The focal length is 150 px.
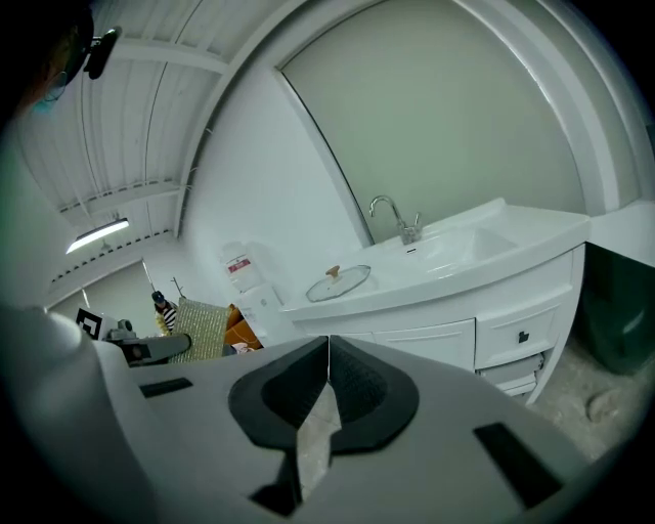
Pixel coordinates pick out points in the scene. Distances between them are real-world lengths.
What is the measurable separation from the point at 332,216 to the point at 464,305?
0.771m

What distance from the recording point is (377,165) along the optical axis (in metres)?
0.804

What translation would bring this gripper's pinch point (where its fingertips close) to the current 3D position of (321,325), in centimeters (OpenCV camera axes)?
(-2.3, 18.0, 42.7)

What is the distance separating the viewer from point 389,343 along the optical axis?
0.430 meters

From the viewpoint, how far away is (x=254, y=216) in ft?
4.052

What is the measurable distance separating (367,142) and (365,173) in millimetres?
190

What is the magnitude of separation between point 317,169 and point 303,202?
0.737 ft

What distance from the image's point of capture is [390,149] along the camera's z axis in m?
0.737

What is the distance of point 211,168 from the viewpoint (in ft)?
4.500

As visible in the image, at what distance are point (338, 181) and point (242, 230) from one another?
106.9 cm

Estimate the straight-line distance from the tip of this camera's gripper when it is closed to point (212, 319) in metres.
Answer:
0.207

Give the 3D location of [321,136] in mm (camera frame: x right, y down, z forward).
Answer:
(-57, -852, 885)

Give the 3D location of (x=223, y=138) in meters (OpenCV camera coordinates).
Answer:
(-1.074, -1.241, 1.128)

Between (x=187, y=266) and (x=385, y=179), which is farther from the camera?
(x=187, y=266)

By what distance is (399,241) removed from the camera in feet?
2.451

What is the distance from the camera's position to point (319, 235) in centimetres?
98.0

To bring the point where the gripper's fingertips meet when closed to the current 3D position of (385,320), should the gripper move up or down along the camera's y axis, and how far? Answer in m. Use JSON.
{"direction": "down", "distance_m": 0.114}

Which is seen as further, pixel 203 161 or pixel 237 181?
pixel 203 161

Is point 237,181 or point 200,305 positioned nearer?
point 200,305

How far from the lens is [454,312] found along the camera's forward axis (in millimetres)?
304

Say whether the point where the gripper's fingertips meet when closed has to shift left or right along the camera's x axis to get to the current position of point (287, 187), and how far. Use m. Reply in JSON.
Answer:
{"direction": "left", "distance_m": 0.287}

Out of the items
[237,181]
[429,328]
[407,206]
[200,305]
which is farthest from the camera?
[237,181]

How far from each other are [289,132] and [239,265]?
3.686ft

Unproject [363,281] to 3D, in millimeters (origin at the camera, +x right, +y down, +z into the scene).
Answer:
(116, 70, 523)

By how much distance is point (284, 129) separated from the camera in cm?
82.9

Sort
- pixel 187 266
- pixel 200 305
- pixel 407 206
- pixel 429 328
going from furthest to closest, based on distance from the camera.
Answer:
1. pixel 187 266
2. pixel 407 206
3. pixel 429 328
4. pixel 200 305

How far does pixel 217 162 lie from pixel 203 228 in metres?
1.102
